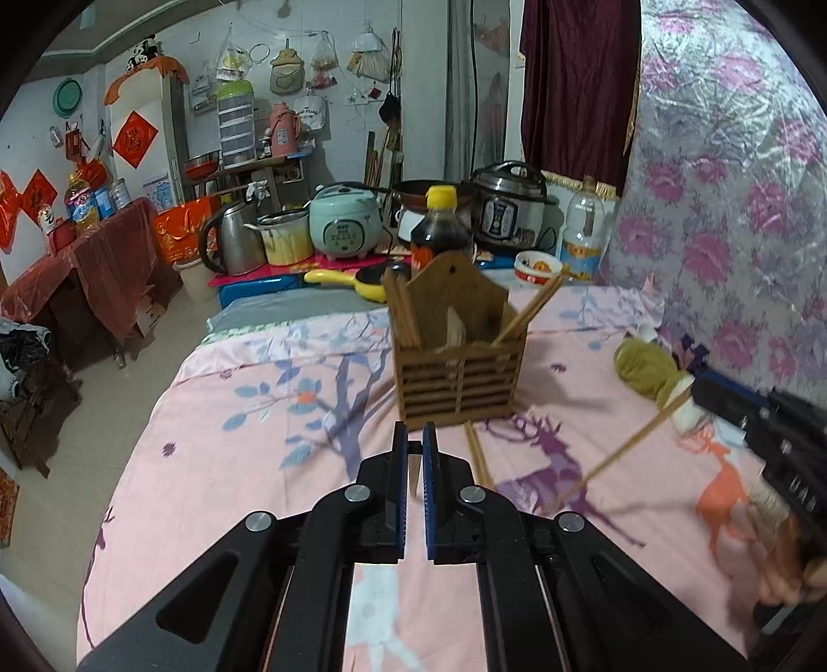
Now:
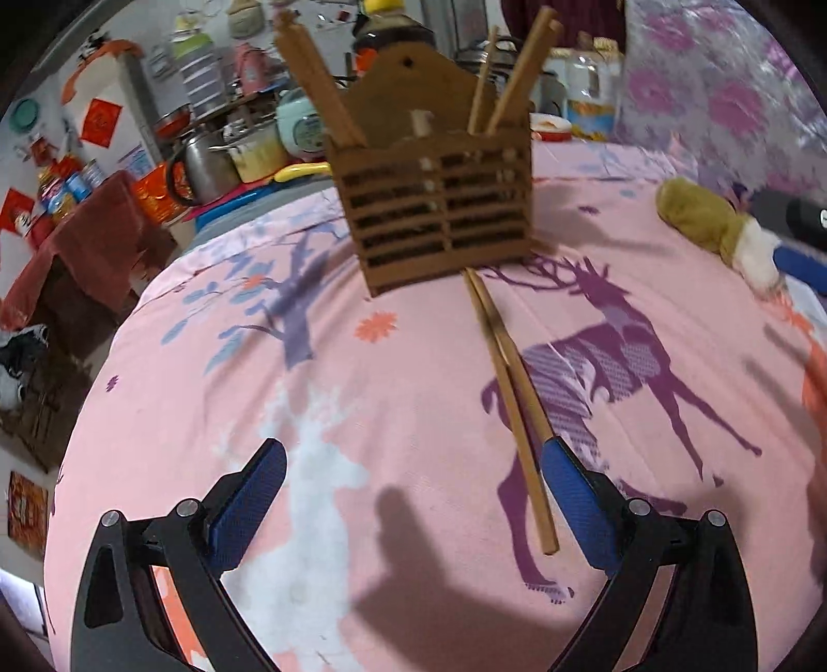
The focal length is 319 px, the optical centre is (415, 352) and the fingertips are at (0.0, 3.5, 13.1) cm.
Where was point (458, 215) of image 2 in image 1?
[468, 393]
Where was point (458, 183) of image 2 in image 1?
[472, 374]
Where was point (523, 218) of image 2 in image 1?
[509, 393]
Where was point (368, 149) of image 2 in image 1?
[421, 351]
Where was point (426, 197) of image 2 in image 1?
[450, 382]
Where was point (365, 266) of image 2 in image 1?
[403, 418]
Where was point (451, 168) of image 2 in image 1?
[469, 365]
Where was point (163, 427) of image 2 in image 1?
[244, 504]
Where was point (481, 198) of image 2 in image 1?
[484, 383]
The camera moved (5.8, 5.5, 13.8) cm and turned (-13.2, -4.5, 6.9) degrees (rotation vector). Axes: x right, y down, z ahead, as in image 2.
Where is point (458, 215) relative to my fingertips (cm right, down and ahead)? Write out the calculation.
In image 1: (468, 393)
Lens distortion: too large to triangulate
Depth by eye ≈ 21.9 cm
Right of the camera ≈ 3.2 cm
Down from the camera ≈ -10.1 cm
From the fingertips = (right, down, depth) − fingertips = (3.2, -10.1, 21.9) − (0.0, 3.5, 13.1) = (3.2, -13.6, 8.8) cm
Between the fingers? no
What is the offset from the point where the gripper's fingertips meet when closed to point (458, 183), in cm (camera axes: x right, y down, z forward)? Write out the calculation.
In image 1: (472, 374)
Lens distortion: too large to triangulate
Depth by eye ≈ 20.4 cm
Right of the camera ≈ 3.1 cm
Down from the camera ≈ -12.1 cm
From the fingertips = (right, down, depth) − fingertips = (3.1, -12.1, 20.4) − (0.0, 3.5, 13.1) = (3.1, -15.6, 7.3) cm
Between the fingers? no
